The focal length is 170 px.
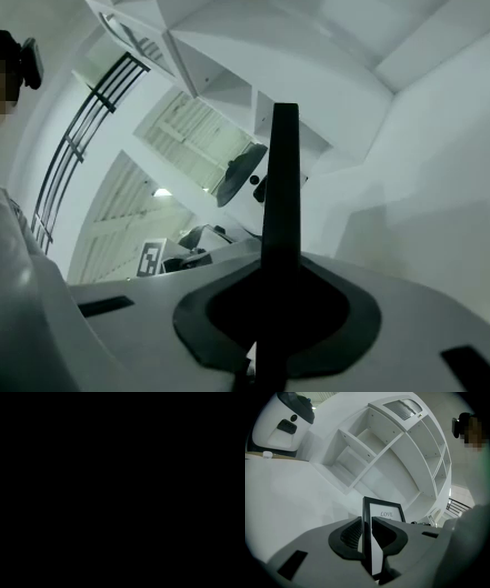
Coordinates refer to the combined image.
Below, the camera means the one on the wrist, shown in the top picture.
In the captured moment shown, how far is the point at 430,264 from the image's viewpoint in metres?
0.077

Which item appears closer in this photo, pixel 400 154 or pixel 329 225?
pixel 400 154

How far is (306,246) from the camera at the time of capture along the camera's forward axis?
295 mm

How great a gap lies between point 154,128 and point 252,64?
2166 mm

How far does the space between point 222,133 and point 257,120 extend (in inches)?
129.21

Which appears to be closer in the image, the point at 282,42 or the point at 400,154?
the point at 400,154

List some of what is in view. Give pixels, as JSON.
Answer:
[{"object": "thin dark strip", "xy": [282, 177]}]

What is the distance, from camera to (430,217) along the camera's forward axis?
0.093 m

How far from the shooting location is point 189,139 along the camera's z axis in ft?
9.024

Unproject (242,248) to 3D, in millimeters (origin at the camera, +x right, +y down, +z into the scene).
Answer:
(-4, 59, 193)

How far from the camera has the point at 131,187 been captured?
2.420 m

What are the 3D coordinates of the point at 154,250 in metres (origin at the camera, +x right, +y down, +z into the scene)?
(-0.126, 0.076, 0.228)

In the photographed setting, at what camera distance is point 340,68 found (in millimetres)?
244

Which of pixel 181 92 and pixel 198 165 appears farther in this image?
pixel 198 165

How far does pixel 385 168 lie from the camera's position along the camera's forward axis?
7.33 inches

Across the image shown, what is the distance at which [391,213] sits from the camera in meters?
0.142

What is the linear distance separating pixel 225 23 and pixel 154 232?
12.036 feet

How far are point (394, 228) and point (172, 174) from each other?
172.8 cm
